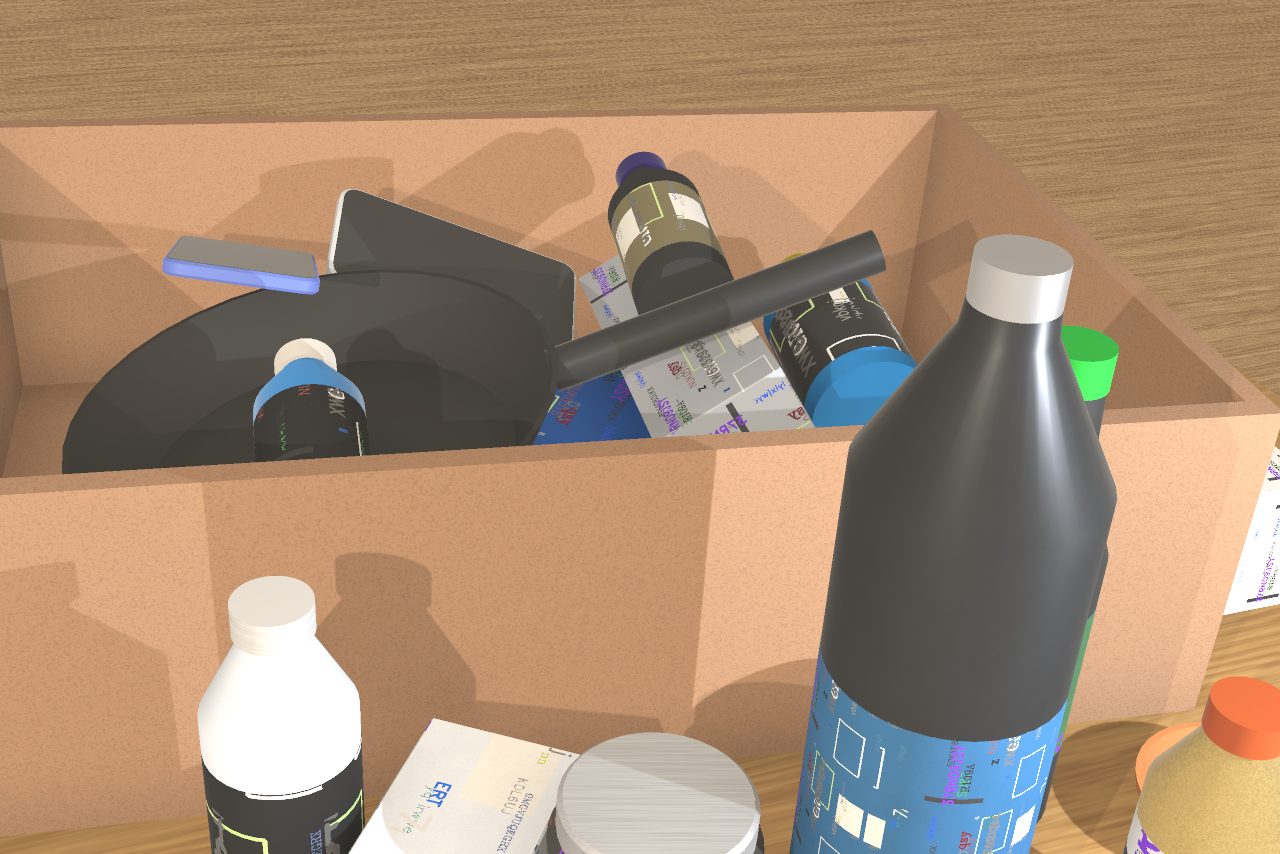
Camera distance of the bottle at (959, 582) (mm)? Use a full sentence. The bottle at (959, 582) has a depth from the camera of 499 mm.
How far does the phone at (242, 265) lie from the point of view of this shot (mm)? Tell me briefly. The phone at (242, 265) sits 795 mm from the camera.
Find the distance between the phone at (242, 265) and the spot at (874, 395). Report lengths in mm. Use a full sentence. Measured in 3D, the distance from the phone at (242, 265) to the spot at (874, 395) is 337 mm.
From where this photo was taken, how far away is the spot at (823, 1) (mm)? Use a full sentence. In camera coordinates, the spot at (823, 1) has a depth of 4611 mm.
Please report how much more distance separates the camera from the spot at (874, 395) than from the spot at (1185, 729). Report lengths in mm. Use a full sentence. The distance from the camera to the spot at (874, 395) exceeds that to the spot at (1185, 729) by 132 mm.
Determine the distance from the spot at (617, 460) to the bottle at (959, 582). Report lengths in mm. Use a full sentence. Measured in 3D, the distance from the spot at (617, 460) to the bottle at (959, 582) is 185 mm.
